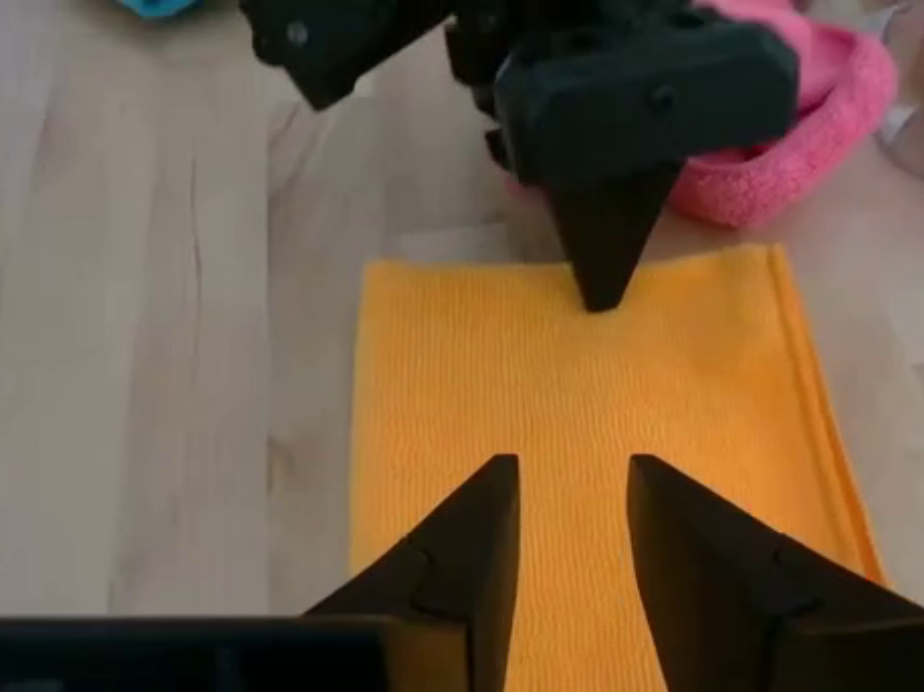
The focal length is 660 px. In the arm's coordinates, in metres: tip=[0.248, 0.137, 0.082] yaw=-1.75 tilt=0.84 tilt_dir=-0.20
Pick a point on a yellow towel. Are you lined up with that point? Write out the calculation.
Yellow towel: at (676, 380)
Where the gripper would land if lowered vertically: (546, 580)
Gap right in the picture ~ 0.047 m
Gap up in the picture ~ 0.070 m
Picture right, in the arm's axes = (cos(yaw), sin(yaw)) = (cos(-1.75), sin(-1.75)) = (-0.178, -0.984)
Picture up, in the arm's axes = (-sin(yaw), cos(yaw)) = (0.984, -0.178)
Move = gap right * picture right + gap up * picture up = 0.047 * (-0.178, -0.984) + 0.070 * (0.984, -0.178) = (0.061, -0.059) m
New position = tip + move = (0.248, 0.137) + (0.061, -0.059) = (0.309, 0.078) m
Length of the move = sqrt(0.061**2 + (-0.059)**2) = 0.085 m
Lined up (within 0.02 m)? 0.085 >= 0.02, so no
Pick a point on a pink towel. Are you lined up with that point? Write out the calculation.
Pink towel: at (739, 184)
Where the gripper would land if lowered vertically: (546, 580)
Gap right in the picture ~ 0.071 m
Gap up in the picture ~ 0.135 m
Picture right, in the arm's axes = (cos(yaw), sin(yaw)) = (cos(-1.75), sin(-1.75)) = (-0.178, -0.984)
Picture up, in the arm's axes = (-sin(yaw), cos(yaw)) = (0.984, -0.178)
Move = gap right * picture right + gap up * picture up = 0.071 * (-0.178, -0.984) + 0.135 * (0.984, -0.178) = (0.120, -0.094) m
New position = tip + move = (0.248, 0.137) + (0.120, -0.094) = (0.368, 0.043) m
Length of the move = sqrt(0.120**2 + (-0.094)**2) = 0.152 m
Lined up (within 0.02 m)? 0.152 >= 0.02, so no
